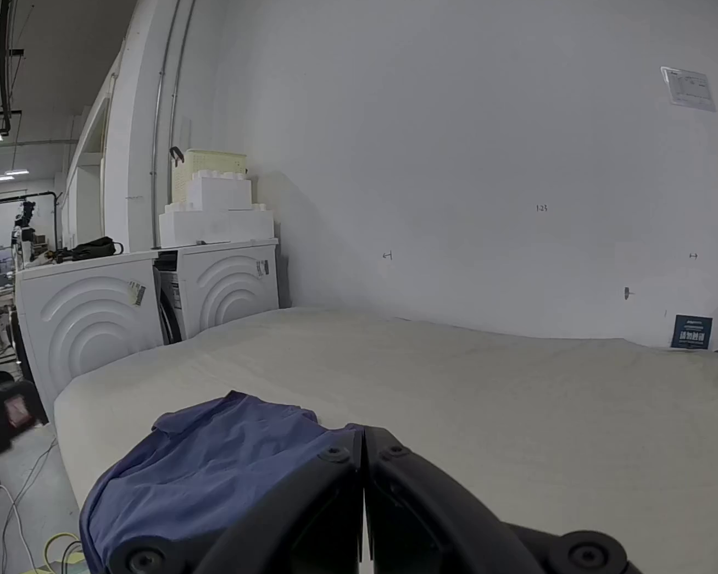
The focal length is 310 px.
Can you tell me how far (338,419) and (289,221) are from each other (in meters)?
1.327

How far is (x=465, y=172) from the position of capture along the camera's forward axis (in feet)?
3.687

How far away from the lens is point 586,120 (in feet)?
2.696

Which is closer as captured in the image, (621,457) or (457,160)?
(621,457)

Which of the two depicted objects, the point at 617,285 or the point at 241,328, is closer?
the point at 617,285

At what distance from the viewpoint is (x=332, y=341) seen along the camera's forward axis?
1.008 meters

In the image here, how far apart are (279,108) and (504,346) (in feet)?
5.607

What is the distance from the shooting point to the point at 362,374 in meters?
0.766

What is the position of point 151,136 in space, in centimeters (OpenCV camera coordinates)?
(-139.9, -102.0, 165.8)

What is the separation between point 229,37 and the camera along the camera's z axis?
1.855 m

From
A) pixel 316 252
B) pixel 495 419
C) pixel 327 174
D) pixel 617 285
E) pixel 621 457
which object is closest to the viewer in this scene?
pixel 621 457

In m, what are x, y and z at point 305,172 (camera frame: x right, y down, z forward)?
(-0.283, -0.607, 1.571)

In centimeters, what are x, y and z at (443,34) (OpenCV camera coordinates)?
(35.6, -110.4, 104.0)

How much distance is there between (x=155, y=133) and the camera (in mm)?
1674

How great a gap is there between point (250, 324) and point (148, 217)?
1247 mm

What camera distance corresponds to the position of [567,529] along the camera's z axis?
10.02 inches

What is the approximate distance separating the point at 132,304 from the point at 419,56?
1547 mm

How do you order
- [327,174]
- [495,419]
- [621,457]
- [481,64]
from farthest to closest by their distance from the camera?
[327,174] → [481,64] → [495,419] → [621,457]

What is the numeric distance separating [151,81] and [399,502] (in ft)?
8.363

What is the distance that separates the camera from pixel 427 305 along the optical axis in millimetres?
1296

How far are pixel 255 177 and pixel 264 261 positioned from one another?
25.19 inches

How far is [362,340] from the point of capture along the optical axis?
39.91 inches
